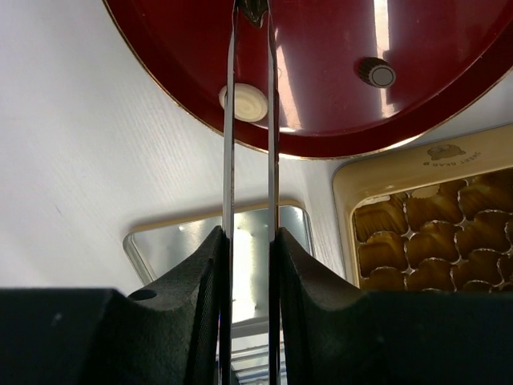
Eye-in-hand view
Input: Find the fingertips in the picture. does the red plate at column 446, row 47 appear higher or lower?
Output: higher
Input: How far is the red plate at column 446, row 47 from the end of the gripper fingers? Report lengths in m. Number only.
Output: 0.20
